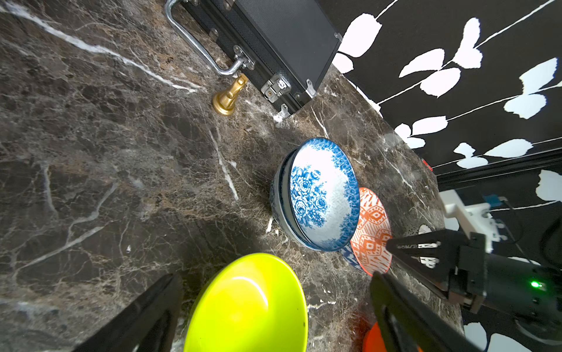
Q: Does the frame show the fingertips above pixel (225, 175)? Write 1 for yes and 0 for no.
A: 0.
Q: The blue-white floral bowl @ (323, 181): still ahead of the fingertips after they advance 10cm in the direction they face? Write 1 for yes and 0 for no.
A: 1
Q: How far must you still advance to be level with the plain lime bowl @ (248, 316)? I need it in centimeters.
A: Roughly 5.3cm.
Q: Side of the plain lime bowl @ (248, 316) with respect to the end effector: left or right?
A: Left, that's it.
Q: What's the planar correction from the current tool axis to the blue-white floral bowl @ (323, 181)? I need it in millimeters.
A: The gripper should go 65mm to the right and 48mm down.
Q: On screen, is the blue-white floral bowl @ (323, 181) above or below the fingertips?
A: In the 2D image, the blue-white floral bowl @ (323, 181) is above the fingertips.
